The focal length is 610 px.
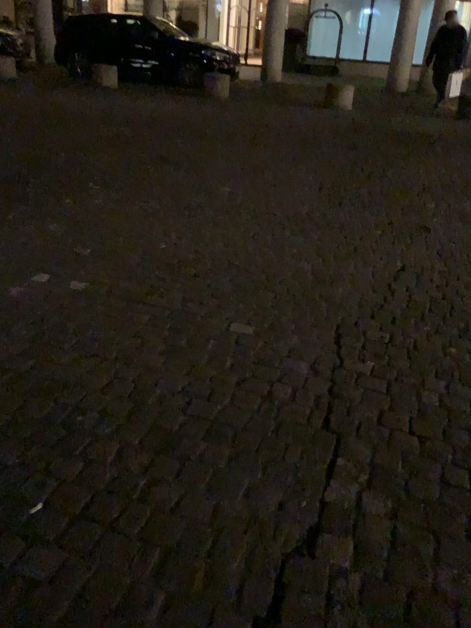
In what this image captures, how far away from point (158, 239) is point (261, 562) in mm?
2411

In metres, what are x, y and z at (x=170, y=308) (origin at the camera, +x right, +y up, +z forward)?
(-0.30, 0.03, 2.79)

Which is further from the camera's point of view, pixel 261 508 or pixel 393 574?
pixel 261 508

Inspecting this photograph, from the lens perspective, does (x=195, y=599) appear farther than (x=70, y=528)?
No

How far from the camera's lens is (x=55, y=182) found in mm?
4592

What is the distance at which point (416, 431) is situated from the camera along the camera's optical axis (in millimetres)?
2082

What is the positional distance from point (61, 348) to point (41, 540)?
971mm

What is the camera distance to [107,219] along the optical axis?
3.90 m

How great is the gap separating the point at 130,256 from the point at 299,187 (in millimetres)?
2071

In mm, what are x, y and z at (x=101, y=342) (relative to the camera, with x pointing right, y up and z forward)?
(-538, -114, 2445)

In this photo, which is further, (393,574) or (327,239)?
(327,239)

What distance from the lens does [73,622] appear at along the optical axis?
1.34m

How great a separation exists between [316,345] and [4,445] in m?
1.29

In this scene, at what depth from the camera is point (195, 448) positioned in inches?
74.9

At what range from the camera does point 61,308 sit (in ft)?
8.84

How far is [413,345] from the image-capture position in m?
2.65

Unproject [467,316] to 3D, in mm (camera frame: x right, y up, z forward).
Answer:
(1127, -13, 2965)

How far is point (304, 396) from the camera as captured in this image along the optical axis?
2214 mm

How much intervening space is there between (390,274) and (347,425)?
1.55 metres

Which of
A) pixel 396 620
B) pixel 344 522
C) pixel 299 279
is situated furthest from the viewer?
pixel 299 279

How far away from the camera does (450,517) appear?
173 cm

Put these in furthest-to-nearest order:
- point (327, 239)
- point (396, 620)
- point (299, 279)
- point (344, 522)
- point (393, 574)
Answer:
1. point (327, 239)
2. point (299, 279)
3. point (344, 522)
4. point (393, 574)
5. point (396, 620)

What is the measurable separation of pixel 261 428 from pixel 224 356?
18.4 inches
